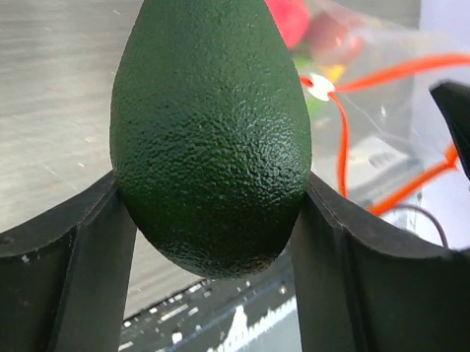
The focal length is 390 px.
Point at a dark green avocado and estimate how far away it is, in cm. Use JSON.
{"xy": [211, 104], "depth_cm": 9.5}
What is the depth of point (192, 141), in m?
0.10
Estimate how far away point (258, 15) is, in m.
0.11
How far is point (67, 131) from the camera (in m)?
0.33
